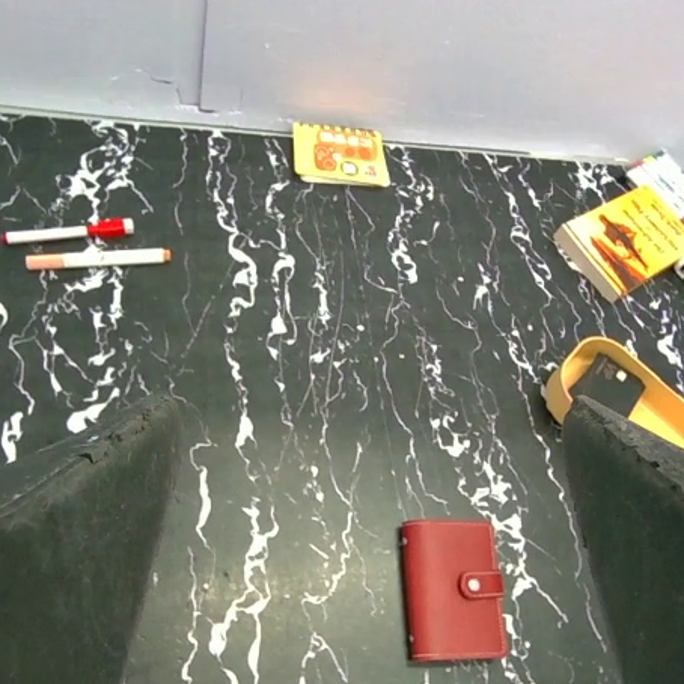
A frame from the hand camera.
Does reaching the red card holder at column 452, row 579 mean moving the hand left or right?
Should be right.
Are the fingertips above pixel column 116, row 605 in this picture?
Yes.
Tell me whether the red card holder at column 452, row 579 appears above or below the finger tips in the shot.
The red card holder at column 452, row 579 appears below the finger tips in the shot.
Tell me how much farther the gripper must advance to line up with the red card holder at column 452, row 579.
About 9.4 cm, forward only.
